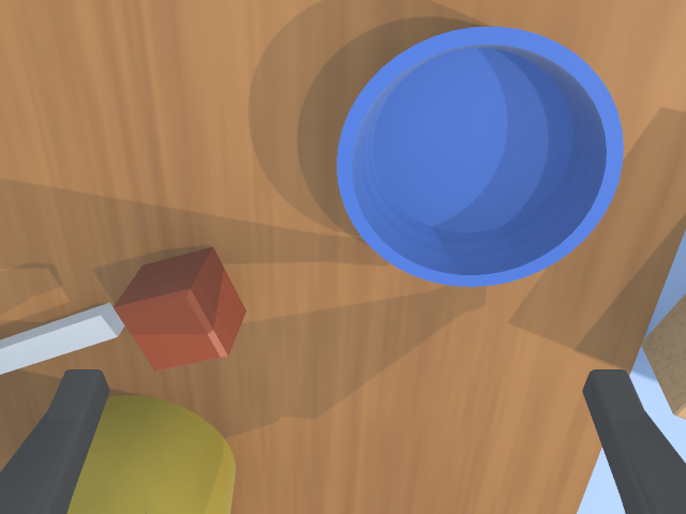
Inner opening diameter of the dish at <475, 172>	5.7 cm
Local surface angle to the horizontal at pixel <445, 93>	0°
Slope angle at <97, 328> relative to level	0°
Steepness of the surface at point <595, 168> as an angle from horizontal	76°
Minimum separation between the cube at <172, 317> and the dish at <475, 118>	4.6 cm
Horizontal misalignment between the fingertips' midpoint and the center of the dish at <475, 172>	4.8 cm
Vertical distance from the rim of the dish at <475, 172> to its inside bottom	1.4 cm
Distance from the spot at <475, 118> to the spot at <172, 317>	9.3 cm
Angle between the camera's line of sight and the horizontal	57°
